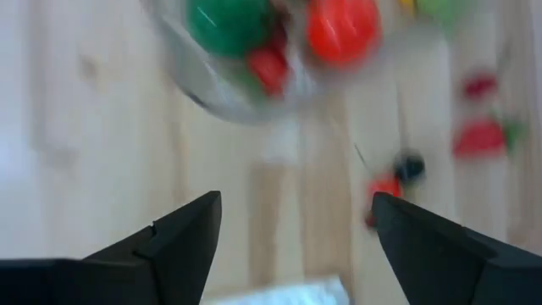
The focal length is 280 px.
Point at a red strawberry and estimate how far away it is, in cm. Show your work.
Position in the image: (480, 142)
Edges: (478, 120), (480, 155)
Span in pixels = sqrt((480 - 478)^2 + (155 - 120)^2) = 35 px
Physical span ≈ 2.8 cm
Distance from the camera = focal length * physical span / span in pixels = 280 * 2.8 / 35 = 22.4 cm
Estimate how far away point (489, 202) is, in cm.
23.4
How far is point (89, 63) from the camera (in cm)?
22.5
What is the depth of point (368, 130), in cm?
23.1
